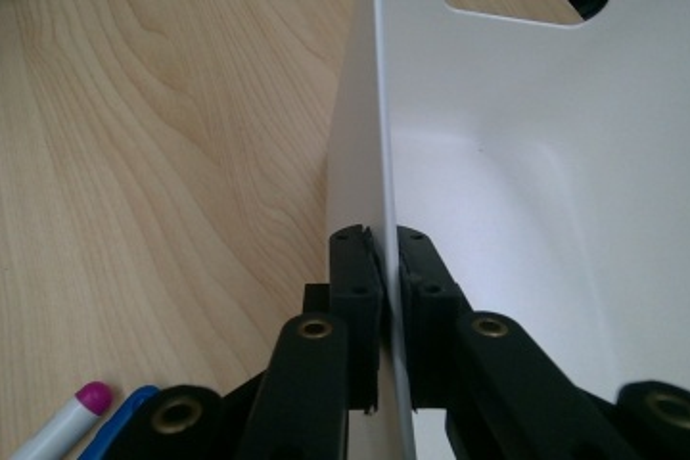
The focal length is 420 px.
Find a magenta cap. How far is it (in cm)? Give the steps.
Position in the image: (94, 395)
Edges: (84, 385), (106, 406)
Apparent size = √((106 − 84)² + (406 − 385)²) = 30 px
Physical size ≈ 1.4 cm
Depth = focal length × physical size / apparent size = 420 × 1.4 / 30 = 19.6 cm
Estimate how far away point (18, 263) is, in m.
0.208
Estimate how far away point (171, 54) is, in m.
0.275
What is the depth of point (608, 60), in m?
0.236
